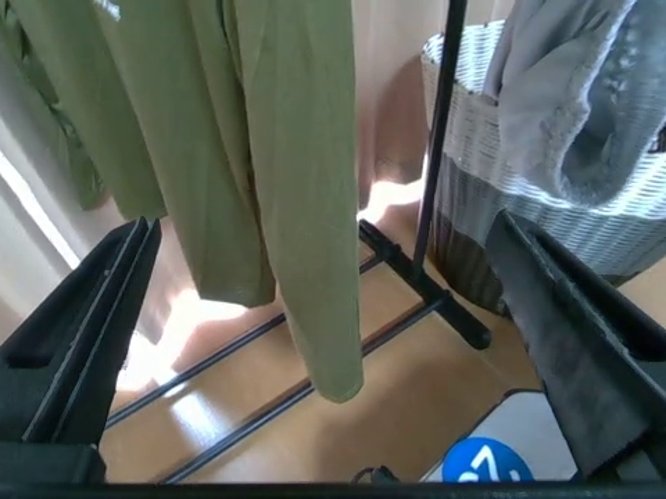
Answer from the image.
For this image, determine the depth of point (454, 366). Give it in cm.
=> 87.6 cm.
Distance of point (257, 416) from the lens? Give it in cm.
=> 80.7 cm.
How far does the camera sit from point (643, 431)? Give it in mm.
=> 97 mm.
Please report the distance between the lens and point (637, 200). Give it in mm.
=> 668 mm.
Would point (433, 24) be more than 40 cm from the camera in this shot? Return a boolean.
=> True
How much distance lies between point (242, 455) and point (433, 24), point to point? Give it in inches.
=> 33.3 in.
